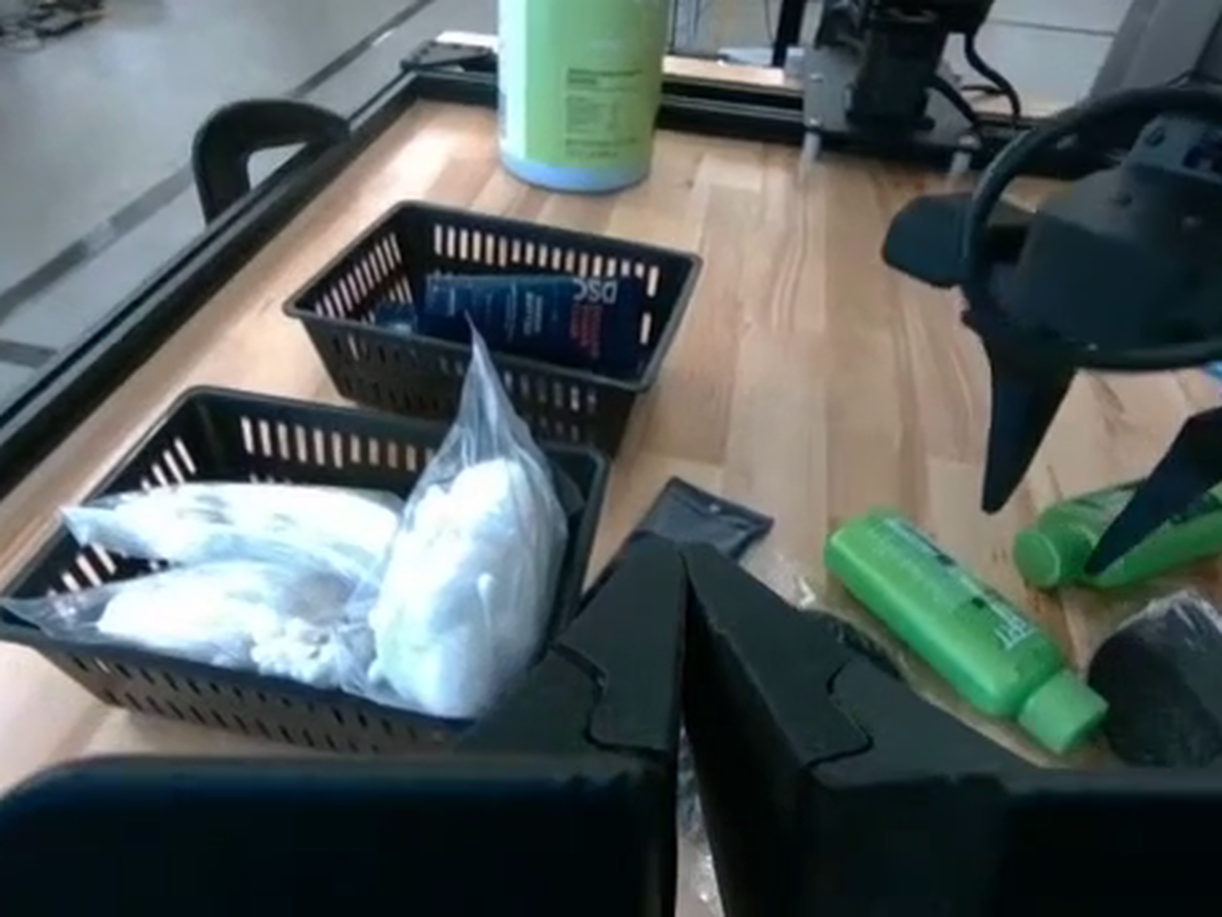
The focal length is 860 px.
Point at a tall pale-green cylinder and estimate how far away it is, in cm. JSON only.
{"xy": [585, 9], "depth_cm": 49.4}
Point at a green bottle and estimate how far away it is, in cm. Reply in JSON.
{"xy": [976, 639], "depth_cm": 27.4}
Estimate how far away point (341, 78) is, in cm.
324.5
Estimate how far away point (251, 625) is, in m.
0.219
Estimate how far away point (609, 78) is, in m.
0.524
